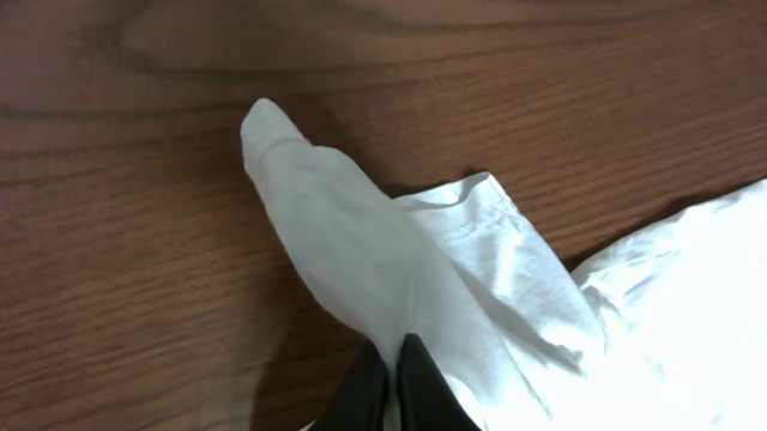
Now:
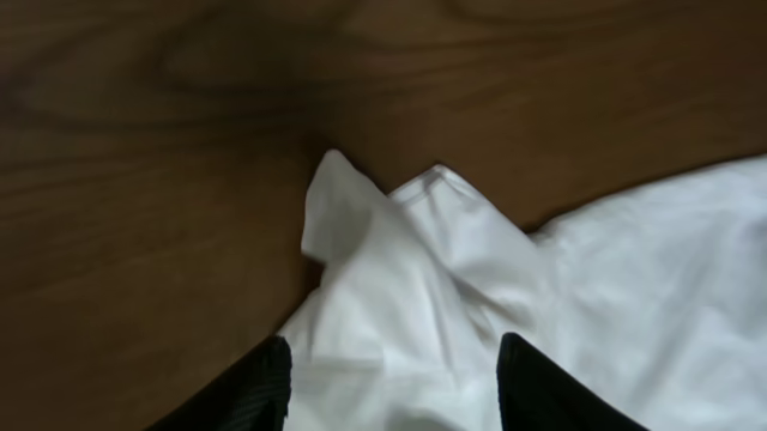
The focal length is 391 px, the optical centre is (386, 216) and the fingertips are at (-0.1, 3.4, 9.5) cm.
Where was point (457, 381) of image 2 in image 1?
out of view
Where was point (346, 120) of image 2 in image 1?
[354, 113]
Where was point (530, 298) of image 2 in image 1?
[586, 343]
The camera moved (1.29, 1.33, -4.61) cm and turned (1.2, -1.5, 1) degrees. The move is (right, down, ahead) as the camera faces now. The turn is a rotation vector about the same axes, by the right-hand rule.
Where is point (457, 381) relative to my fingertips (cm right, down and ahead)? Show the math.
In image 1: out of view, so can't triangulate
Depth by eye ≈ 21.4 cm
Right of the camera = (x - centre x) × depth / focal length = (457 - 386) × 21.4 / 391 = 3.9 cm
Down from the camera = (y - centre y) × depth / focal length = (381 - 216) × 21.4 / 391 = 9.0 cm
From the fingertips = (right, down, depth) - fingertips = (3.9, 9.0, 21.4) - (-0.1, 3.4, 9.5) = (4.0, 5.6, 11.9) cm
Would closing now pinch that exact spot? no
